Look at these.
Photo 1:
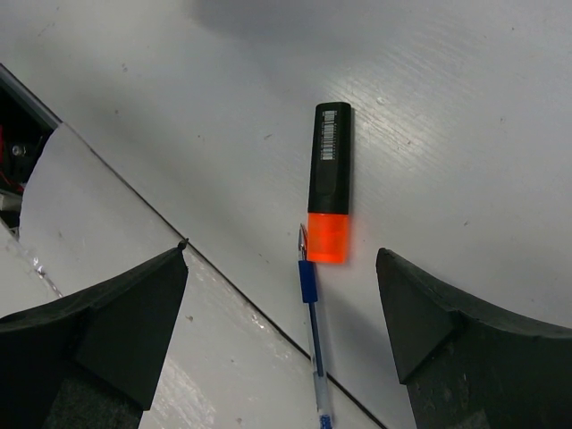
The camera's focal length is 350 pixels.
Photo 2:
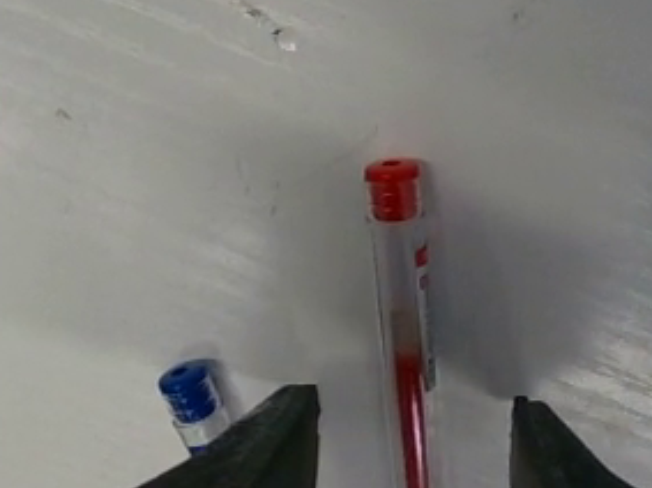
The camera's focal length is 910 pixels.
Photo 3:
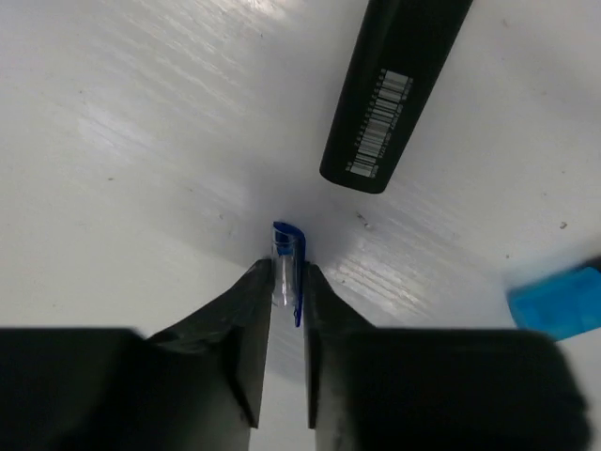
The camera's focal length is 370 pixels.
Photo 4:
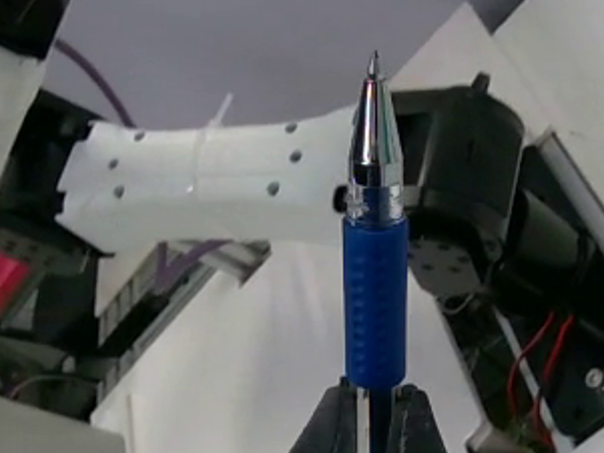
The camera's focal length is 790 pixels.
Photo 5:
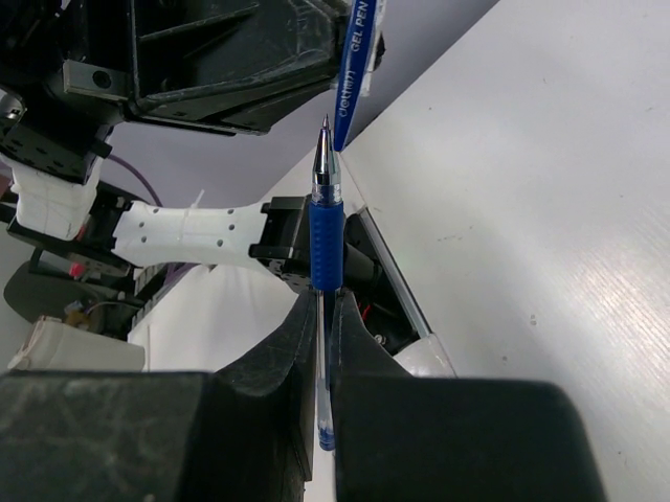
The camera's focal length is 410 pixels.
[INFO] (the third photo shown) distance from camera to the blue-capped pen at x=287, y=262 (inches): 5.5
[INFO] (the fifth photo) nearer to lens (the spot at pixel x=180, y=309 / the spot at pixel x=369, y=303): spot at pixel x=369, y=303
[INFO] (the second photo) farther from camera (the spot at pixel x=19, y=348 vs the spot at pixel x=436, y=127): spot at pixel x=19, y=348
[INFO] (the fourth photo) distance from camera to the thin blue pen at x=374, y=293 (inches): 4.9
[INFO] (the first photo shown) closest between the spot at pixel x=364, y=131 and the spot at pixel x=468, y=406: spot at pixel x=468, y=406
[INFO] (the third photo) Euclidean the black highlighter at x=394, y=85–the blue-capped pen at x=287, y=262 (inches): 2.8
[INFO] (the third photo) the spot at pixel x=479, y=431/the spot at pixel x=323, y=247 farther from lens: spot at pixel x=323, y=247
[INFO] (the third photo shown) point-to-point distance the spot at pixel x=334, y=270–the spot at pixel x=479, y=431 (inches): 4.6
